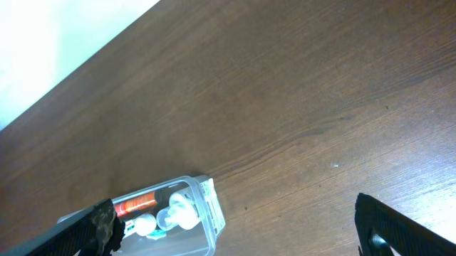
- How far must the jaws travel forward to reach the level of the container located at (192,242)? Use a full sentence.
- The fingertips would draw even with the container located at (192,242) after a forward move of 25.6 centimetres.
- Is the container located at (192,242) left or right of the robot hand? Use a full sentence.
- The lateral correction needed for the container located at (192,242) is to the left.
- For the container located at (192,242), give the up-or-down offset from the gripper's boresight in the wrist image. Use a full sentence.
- Relative to where the jaws point in the wrist view, the container located at (192,242) is 33.6 centimetres down.
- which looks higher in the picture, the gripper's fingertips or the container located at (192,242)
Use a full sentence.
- The gripper's fingertips are higher in the picture.
